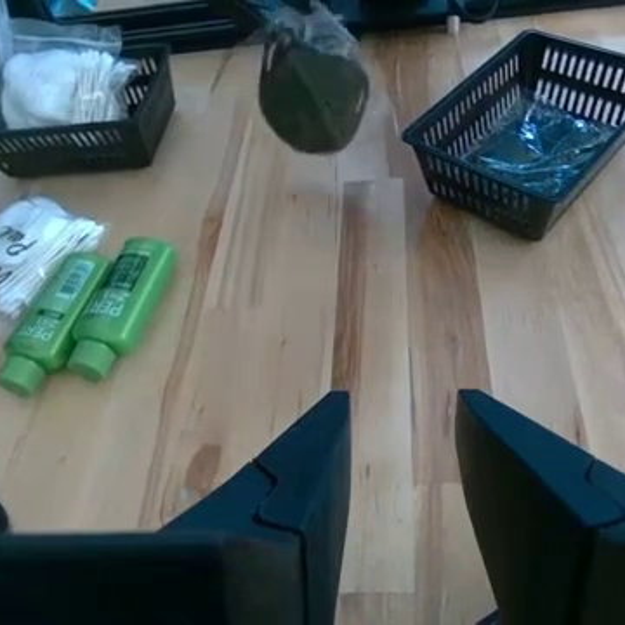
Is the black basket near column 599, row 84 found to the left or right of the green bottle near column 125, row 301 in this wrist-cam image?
right
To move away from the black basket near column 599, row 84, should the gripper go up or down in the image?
down
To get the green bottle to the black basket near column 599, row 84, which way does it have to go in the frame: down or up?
up
